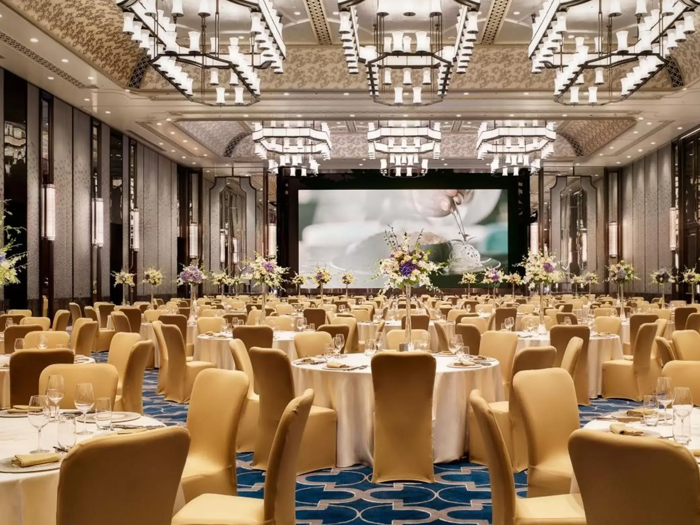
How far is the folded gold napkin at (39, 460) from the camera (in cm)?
257.2
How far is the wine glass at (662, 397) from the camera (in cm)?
309.2
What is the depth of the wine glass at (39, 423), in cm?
296.7
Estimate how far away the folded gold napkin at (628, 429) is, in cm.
304.3
